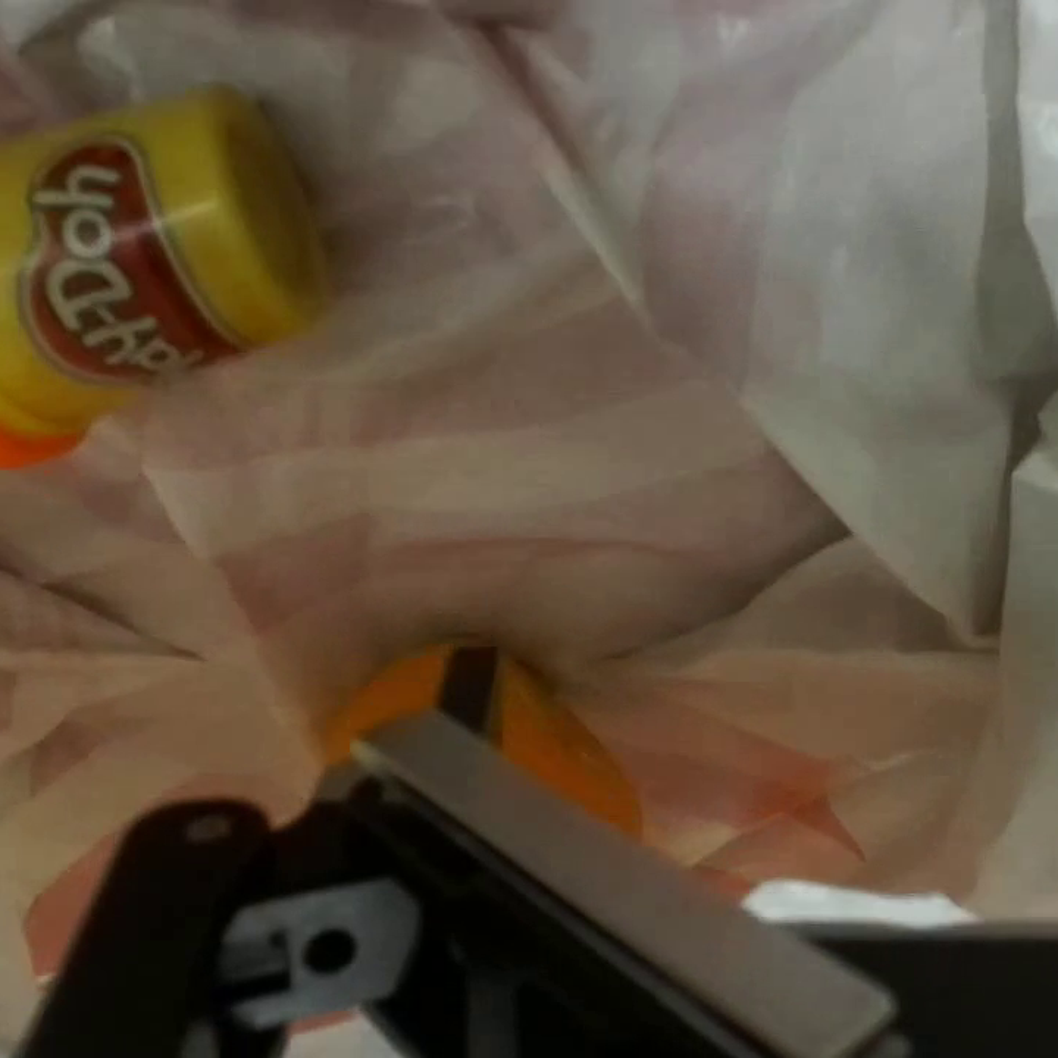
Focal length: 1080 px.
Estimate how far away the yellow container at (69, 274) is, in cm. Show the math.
Real size ~ 4.3 cm
Edges: (47, 130), (97, 419)
Size in the image = sqrt((97 - 47)**2 + (419 - 130)**2) = 293 px
Depth = focal length * real size / size in the image = 1080 * 4.3 / 293 = 15.8 cm
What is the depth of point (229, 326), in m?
0.16
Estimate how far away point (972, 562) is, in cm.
20.9
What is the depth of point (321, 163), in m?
0.18
